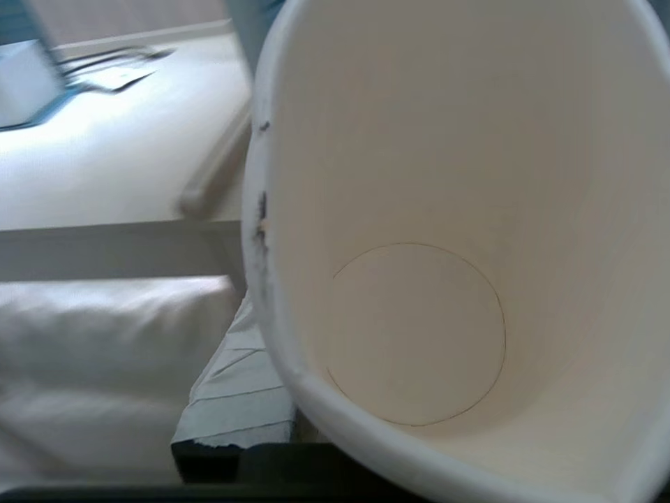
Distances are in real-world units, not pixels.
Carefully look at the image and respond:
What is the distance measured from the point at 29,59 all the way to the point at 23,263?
443mm

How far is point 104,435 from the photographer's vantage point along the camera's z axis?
3.543ft

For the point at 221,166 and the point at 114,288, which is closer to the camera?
the point at 221,166

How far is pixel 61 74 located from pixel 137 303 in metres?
0.461

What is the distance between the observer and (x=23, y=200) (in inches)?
24.97

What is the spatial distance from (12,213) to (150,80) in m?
0.408

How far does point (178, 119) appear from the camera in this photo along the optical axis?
73.4 centimetres

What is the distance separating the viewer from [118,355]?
37.28 inches

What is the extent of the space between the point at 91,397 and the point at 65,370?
85mm

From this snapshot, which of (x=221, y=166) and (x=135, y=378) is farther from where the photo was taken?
(x=135, y=378)

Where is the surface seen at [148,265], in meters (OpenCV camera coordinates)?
(-0.232, 0.018, 0.594)

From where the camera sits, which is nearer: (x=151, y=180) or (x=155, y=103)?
(x=151, y=180)

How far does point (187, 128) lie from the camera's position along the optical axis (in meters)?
0.698

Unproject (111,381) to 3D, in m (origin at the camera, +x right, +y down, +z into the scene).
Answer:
(-0.458, 0.267, 0.982)

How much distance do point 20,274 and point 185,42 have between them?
2.140ft

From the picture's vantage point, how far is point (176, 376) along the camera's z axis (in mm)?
917

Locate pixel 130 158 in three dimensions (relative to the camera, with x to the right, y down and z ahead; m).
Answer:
(-0.280, -0.128, 0.657)

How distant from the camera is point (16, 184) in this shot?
2.219 feet

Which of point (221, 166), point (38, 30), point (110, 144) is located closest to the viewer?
point (221, 166)

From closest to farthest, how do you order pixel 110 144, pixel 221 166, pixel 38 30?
pixel 221 166 < pixel 110 144 < pixel 38 30

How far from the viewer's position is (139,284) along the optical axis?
924mm

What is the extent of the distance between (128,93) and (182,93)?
0.137 m

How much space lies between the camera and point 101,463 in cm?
124.1
